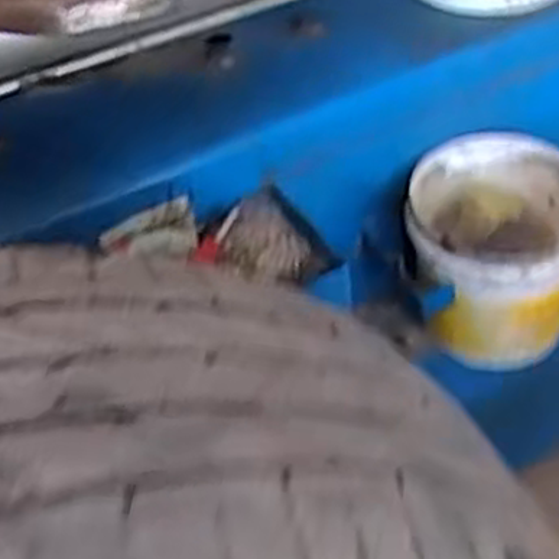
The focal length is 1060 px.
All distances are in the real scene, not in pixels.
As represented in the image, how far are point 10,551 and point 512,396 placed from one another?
83.3 centimetres

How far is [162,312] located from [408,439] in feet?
0.341

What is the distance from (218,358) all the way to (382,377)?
0.080 meters

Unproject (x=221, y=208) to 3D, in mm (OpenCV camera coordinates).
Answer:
(-35, -44, 658)

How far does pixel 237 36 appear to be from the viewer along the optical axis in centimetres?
72.8

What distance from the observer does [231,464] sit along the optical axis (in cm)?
33.8

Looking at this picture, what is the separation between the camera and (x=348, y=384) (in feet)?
1.336

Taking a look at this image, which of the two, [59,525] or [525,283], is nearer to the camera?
[59,525]

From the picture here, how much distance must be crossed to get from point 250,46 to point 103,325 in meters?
0.395

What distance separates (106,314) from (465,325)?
0.384 metres

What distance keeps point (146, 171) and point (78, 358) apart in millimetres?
295

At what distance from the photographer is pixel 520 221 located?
71.7cm

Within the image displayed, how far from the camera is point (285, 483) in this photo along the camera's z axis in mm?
343

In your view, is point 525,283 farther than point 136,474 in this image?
Yes

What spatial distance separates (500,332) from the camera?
710 mm

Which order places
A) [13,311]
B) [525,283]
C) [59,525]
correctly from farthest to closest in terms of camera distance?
[525,283] → [13,311] → [59,525]

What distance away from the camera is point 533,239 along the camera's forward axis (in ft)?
2.274

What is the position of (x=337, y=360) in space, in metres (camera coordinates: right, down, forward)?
(0.023, 0.032, 0.422)

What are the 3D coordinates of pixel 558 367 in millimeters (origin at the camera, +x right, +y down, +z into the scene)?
(275, 86, 1032)

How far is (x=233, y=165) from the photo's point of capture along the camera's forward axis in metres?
0.654

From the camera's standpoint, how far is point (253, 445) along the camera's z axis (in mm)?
349

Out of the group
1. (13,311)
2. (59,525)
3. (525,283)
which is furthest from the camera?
(525,283)

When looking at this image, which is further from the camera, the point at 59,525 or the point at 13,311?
the point at 13,311
